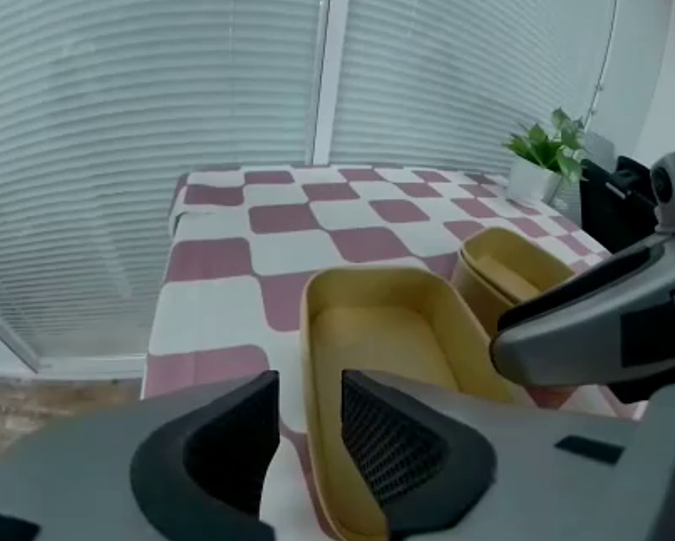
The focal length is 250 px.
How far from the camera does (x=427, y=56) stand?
413 millimetres

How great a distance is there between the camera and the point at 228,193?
0.331 metres

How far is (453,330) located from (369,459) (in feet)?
0.335

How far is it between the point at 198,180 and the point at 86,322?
2.003 ft

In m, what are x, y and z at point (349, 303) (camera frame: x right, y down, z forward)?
(0.008, 0.024, 0.177)

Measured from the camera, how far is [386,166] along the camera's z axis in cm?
52.0

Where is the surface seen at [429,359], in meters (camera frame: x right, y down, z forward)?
(0.062, 0.060, 0.164)

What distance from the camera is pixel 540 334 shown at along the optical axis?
0.092 metres

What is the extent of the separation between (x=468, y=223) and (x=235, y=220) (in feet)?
1.121

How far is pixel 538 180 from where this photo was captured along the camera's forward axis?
1.437 feet

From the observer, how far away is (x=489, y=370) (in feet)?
0.463

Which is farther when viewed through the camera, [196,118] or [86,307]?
[86,307]

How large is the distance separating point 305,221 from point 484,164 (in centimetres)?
64.9

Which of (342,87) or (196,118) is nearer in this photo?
(196,118)

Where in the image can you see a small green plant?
(543, 151)

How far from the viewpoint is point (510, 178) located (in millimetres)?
499

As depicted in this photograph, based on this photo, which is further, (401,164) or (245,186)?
(401,164)

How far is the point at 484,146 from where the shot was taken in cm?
61.9
